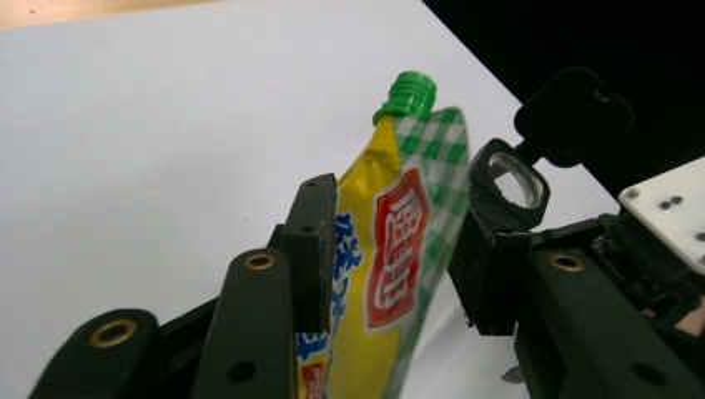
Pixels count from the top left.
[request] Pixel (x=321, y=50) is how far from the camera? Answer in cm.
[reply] about 41.1 cm
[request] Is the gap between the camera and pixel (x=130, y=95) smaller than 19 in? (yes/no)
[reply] yes
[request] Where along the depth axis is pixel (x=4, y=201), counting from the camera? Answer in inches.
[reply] about 8.3 in
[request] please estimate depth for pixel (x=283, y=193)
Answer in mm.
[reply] about 298 mm
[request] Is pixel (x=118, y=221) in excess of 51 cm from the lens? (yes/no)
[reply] no
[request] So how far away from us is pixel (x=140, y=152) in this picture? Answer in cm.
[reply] about 26.1 cm
